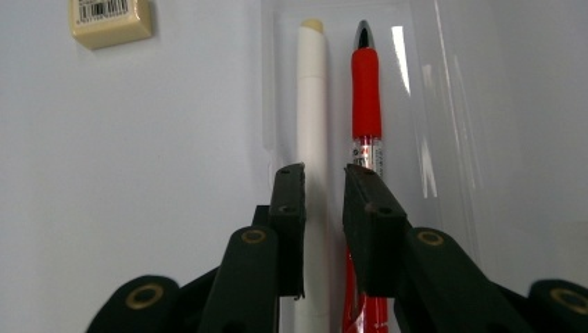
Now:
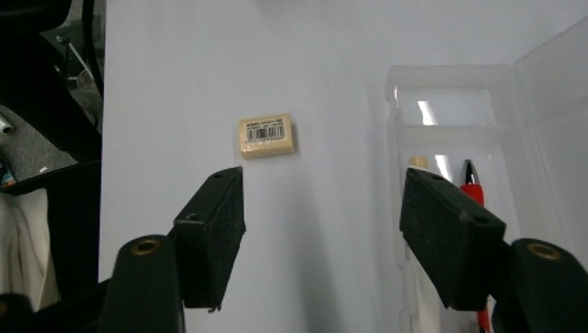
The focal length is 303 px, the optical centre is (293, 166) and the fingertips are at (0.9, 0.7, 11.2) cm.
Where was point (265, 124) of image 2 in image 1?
out of view
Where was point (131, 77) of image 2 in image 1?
out of view
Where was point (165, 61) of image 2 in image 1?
out of view
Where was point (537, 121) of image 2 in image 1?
out of view
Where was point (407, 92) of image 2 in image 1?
out of view
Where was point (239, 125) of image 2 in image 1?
[69, 1]
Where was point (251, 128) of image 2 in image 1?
[85, 3]
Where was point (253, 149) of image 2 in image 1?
[88, 31]
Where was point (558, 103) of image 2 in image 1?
out of view
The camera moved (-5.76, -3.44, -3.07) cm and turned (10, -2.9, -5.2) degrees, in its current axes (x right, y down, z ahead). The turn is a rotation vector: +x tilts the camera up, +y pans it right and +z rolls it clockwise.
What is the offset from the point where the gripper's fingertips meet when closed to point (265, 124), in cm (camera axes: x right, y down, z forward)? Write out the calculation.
In image 1: out of view, so can't triangulate
Depth by eye ~ 18.6 cm
Right of the camera = (x - centre x) * depth / focal length = (265 - 293) * 18.6 / 303 = -1.7 cm
Down from the camera = (y - centre y) * depth / focal length = (124 - 166) * 18.6 / 303 = -2.6 cm
From the fingertips = (right, down, depth) - fingertips = (-1.7, -2.6, 18.6) - (0.9, 0.7, 11.2) = (-2.6, -3.3, 7.4) cm
Between the fingers? no
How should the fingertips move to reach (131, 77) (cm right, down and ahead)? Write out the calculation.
In image 1: out of view, so can't triangulate
Depth by eye ~ 22.5 cm
Right of the camera ~ -12.2 cm
Down from the camera ~ -6.7 cm
From the fingertips = (right, down, depth) - fingertips = (-12.2, -6.7, 22.5) - (0.9, 0.7, 11.2) = (-13.1, -7.4, 11.3) cm
Between the fingers? no
